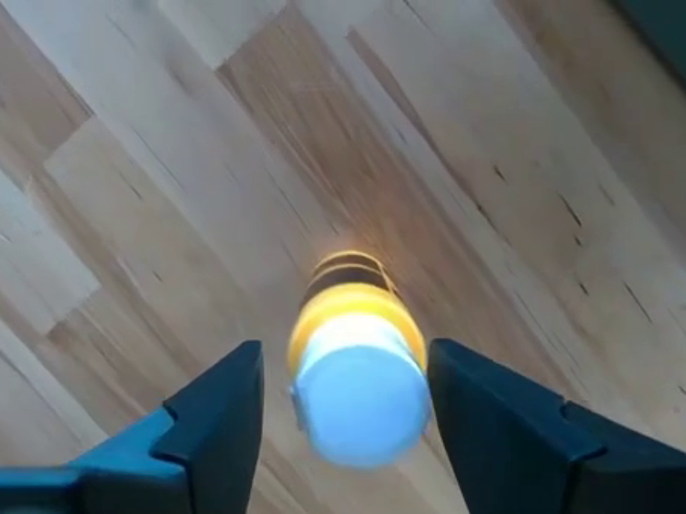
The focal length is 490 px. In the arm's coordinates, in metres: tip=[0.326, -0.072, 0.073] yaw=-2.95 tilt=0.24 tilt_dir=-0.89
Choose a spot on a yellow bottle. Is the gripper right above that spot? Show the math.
Yellow bottle: pixel (357, 364)
Spot straight below the gripper: (356, 356)
Gap right in the picture ≈ 0.001 m
Gap up in the picture ≈ 0.004 m
Picture right, in the arm's axes = (cos(yaw), sin(yaw)) = (cos(-2.95), sin(-2.95)) = (-0.982, -0.190)
Picture up, in the arm's axes = (-sin(yaw), cos(yaw)) = (0.190, -0.982)
Move = gap right * picture right + gap up * picture up = 0.001 * (-0.982, -0.190) + 0.004 * (0.190, -0.982) = (0.000, -0.004) m
New position = tip + move = (0.326, -0.072) + (0.000, -0.004) = (0.326, -0.076) m
Length of the move = sqrt(0.000^2 + (-0.004)^2) = 0.004 m
Lined up (within 0.02 m)? 0.004 < 0.02, so yes
